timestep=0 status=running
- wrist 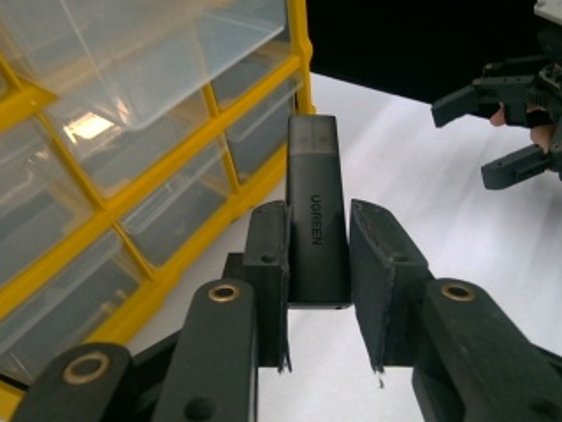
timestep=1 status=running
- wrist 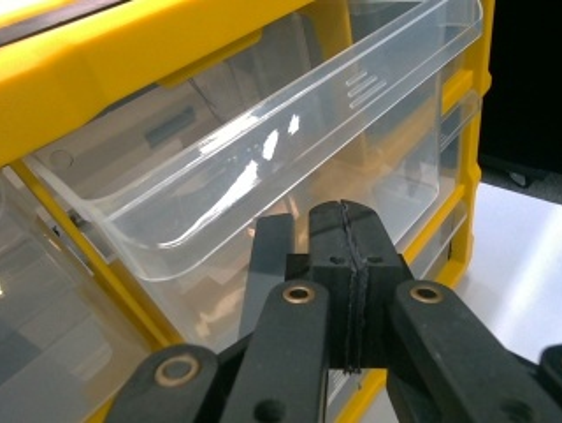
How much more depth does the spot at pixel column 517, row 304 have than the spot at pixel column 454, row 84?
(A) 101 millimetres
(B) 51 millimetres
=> A
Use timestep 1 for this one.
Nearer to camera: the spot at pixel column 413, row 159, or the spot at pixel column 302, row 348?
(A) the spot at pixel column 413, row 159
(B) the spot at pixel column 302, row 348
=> B
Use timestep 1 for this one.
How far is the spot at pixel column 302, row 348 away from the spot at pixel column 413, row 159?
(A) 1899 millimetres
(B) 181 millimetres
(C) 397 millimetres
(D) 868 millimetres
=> B
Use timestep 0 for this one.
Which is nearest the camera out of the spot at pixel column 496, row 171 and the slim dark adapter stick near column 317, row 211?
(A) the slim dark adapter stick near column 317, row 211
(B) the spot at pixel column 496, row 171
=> A
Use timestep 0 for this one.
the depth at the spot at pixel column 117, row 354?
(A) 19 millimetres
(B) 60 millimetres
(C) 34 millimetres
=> B
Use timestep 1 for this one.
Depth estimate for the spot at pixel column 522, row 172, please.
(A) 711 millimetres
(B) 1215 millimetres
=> B
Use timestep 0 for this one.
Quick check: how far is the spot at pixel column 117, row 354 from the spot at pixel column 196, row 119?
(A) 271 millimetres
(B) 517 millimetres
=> A
